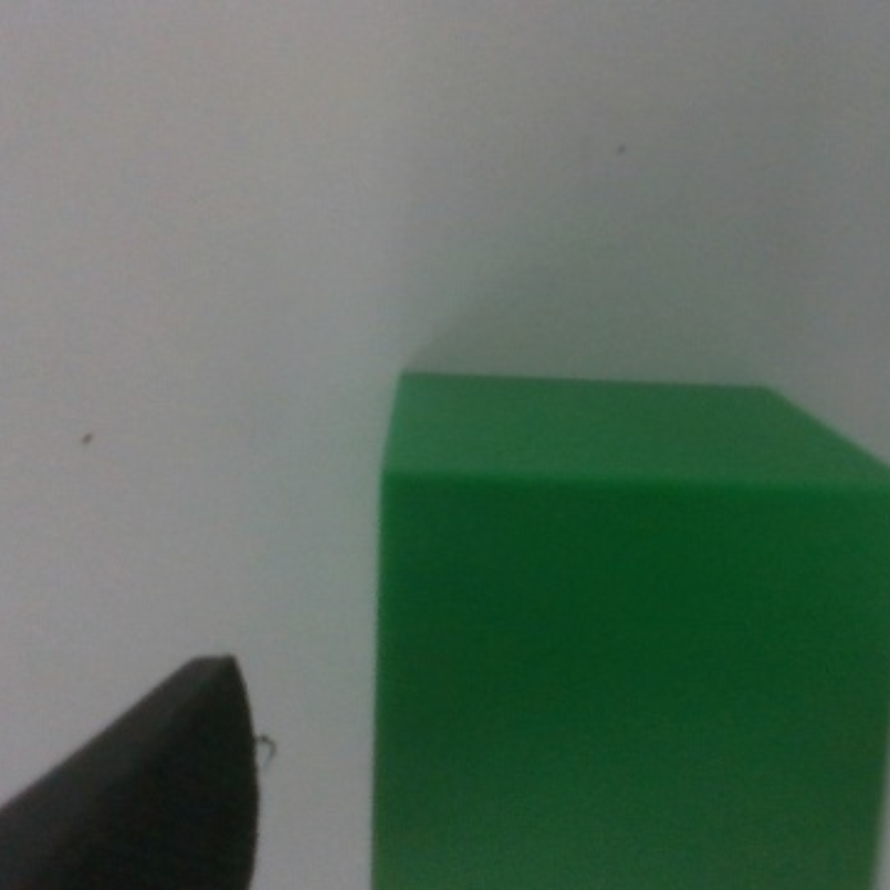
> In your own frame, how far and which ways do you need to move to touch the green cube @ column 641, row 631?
0.1 inches right, 0.7 inches up and 0.4 inches back
